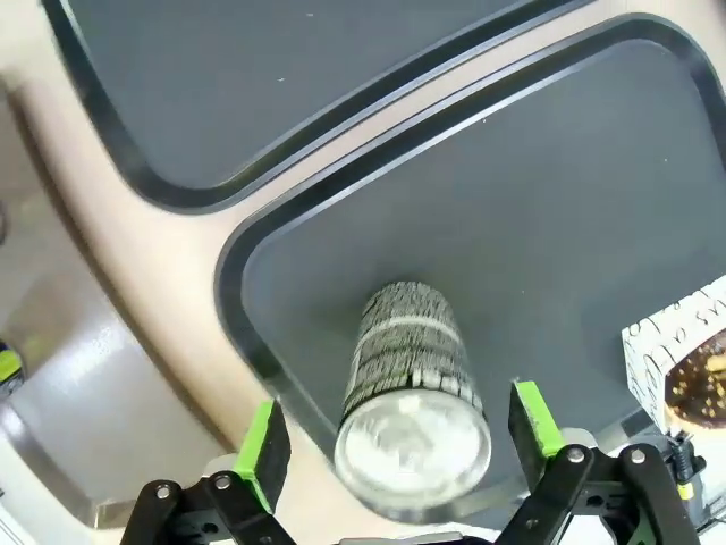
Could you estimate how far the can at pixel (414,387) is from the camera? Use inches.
about 4.8in

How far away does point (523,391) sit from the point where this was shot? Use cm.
about 12.7cm

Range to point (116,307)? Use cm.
about 23.9cm

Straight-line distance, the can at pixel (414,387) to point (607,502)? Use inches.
about 2.6in

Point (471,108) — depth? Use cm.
about 19.1cm

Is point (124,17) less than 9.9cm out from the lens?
no

